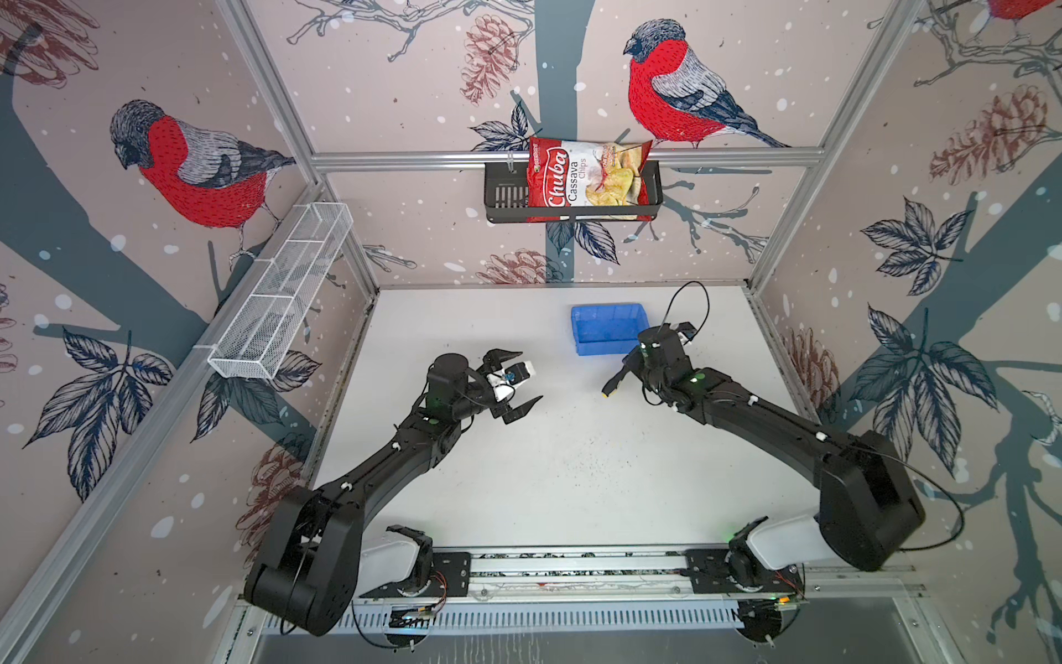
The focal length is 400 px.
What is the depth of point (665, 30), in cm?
78.8
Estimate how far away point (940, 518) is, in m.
0.696
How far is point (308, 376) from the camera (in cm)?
96.9
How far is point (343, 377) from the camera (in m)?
1.090
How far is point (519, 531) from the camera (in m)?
0.805
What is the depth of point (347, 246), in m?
1.128
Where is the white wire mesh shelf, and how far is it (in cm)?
(263, 332), 72.6 cm
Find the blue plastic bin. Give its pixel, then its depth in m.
(599, 330), 1.110 m
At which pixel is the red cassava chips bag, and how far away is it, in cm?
(563, 172), 89.1 cm
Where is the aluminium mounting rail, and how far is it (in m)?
(500, 575), 0.759 m
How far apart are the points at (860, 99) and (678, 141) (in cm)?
36.0
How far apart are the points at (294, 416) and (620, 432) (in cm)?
73.9
